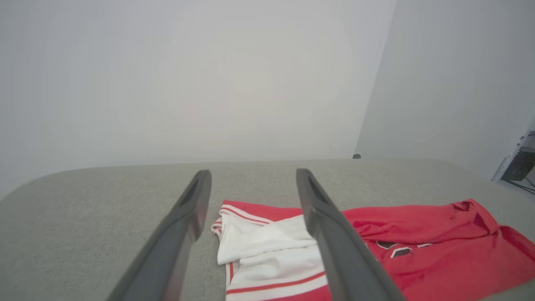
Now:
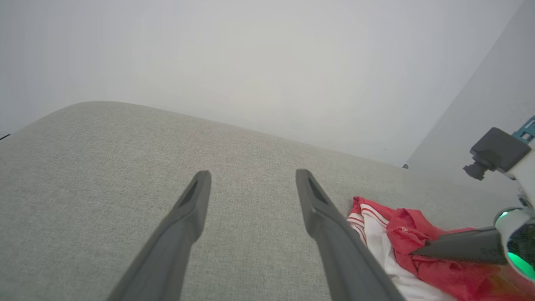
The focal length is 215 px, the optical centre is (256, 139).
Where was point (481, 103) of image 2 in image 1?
[395, 86]
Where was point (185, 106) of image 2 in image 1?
[139, 156]
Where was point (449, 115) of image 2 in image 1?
[373, 103]
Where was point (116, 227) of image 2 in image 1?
[68, 280]
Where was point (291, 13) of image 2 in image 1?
[210, 55]
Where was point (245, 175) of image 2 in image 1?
hidden
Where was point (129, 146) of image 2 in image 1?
[77, 208]
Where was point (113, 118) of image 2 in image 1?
[62, 186]
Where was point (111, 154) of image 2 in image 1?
[60, 220]
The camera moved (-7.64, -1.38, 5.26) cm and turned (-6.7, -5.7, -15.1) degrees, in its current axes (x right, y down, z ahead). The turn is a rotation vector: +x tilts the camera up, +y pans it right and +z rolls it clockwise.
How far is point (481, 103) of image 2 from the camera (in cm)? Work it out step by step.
Same point in image 1: (395, 86)
Lens distortion: too large to triangulate
Depth by eye ≈ 60.0 cm
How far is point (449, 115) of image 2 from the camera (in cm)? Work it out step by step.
Same point in image 1: (373, 103)
Lens distortion: too large to triangulate
Depth by eye ≈ 62.8 cm
